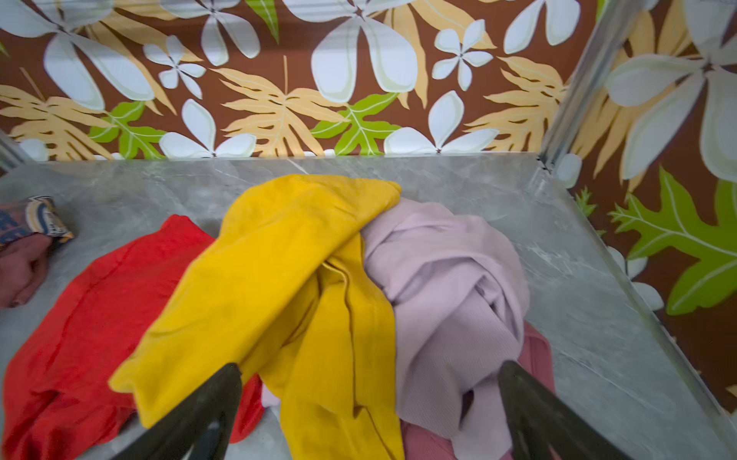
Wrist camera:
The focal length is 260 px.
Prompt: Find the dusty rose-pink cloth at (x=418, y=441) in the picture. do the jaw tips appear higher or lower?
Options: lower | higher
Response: higher

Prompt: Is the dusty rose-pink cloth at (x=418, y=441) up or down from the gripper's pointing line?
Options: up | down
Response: down

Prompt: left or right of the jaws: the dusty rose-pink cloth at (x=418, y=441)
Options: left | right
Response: right

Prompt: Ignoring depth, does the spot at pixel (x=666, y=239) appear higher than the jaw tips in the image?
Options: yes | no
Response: yes

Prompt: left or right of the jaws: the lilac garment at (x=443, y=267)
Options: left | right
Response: right

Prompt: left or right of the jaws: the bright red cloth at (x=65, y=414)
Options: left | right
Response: left

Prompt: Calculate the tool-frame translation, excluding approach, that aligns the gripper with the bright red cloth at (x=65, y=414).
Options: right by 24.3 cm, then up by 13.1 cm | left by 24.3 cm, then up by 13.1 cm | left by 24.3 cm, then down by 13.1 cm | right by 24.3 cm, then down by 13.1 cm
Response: left by 24.3 cm, then down by 13.1 cm

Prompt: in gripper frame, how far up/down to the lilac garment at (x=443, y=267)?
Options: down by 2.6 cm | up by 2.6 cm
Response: down by 2.6 cm

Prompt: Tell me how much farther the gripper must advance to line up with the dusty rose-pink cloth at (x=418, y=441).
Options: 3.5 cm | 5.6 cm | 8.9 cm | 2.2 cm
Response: 5.6 cm

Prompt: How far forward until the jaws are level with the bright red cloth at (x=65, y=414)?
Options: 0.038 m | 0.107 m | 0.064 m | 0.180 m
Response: 0.064 m

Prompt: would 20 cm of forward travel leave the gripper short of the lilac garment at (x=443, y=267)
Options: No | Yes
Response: No

